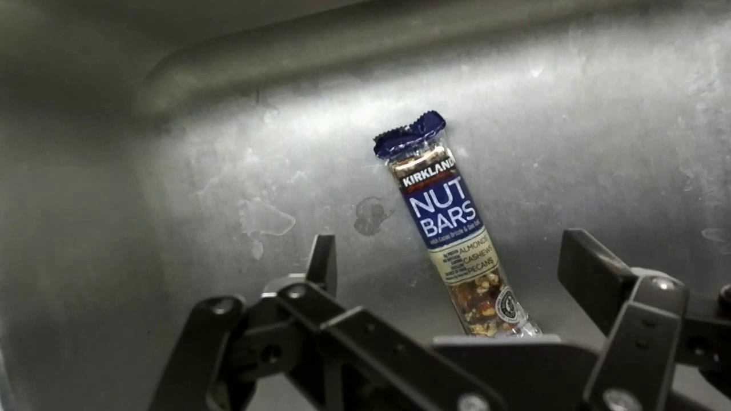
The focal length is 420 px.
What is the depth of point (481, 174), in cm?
24.5
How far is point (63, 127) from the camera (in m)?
0.185
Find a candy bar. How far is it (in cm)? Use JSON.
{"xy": [448, 217], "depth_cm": 23.0}
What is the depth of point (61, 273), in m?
0.179
